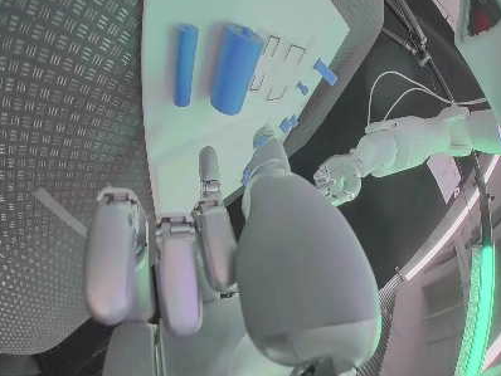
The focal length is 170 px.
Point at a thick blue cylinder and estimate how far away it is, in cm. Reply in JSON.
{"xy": [241, 48], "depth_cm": 10.6}
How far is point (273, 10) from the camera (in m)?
0.126
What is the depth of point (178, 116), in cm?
14.5
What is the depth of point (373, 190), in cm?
90.2
